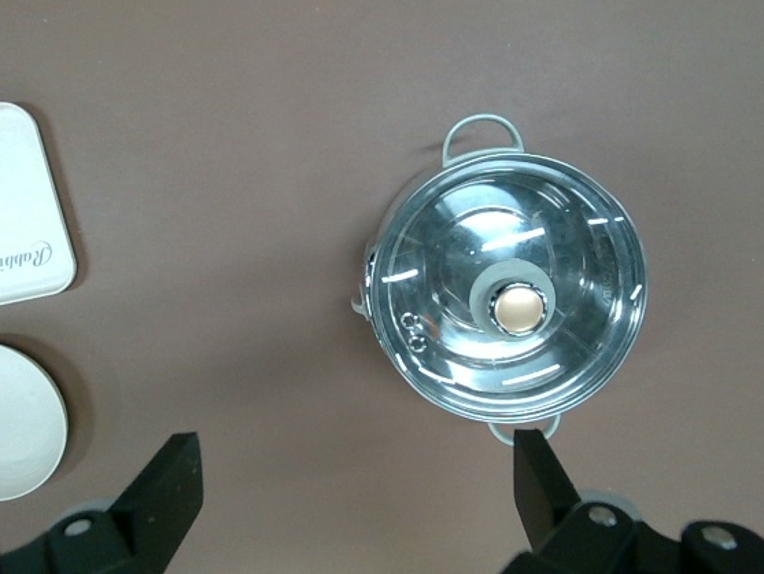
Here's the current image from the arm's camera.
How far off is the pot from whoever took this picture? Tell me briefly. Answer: The depth is 41.2 cm.
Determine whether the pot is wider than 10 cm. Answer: Yes
